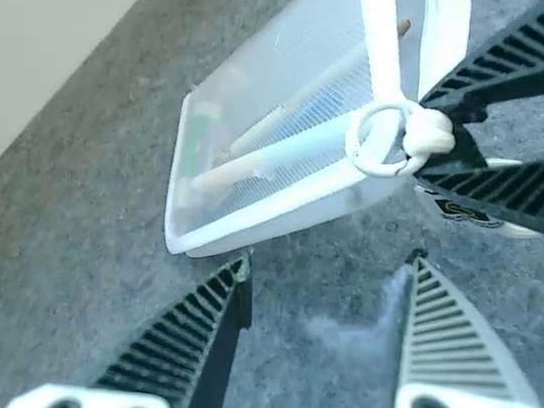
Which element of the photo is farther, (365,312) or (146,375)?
(365,312)

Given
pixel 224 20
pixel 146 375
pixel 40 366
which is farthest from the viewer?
pixel 224 20

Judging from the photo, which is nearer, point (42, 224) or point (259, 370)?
point (259, 370)

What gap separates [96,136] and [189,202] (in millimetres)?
146

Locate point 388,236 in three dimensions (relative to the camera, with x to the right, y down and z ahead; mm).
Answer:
(67, 19, 261)

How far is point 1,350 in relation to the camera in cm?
35.0

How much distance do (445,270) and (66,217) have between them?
0.299 meters

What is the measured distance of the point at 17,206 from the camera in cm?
41.1

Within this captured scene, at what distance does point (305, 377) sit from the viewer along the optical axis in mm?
249

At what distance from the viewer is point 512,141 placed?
0.254m

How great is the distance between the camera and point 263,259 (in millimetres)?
289

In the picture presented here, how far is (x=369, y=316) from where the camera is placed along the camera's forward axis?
24.8 cm

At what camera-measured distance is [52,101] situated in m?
0.451

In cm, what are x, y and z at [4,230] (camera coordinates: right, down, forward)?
(-23.9, 2.3, 40.5)

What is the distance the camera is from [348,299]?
0.256 meters

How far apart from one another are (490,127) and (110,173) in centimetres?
28.6

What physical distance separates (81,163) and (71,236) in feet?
0.225

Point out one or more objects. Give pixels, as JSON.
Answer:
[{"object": "white pen", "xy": [245, 161]}]
